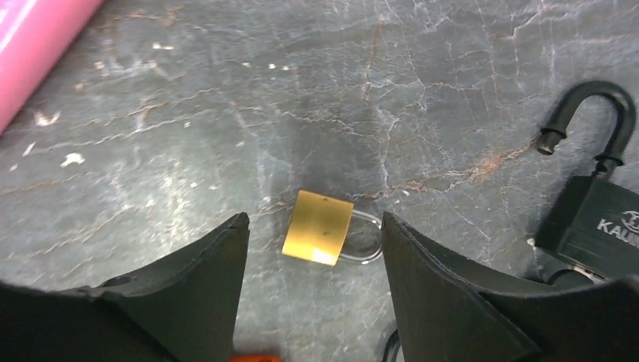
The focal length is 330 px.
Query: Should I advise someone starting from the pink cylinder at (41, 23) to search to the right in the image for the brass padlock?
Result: yes
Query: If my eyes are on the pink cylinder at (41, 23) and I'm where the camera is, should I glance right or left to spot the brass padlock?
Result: right
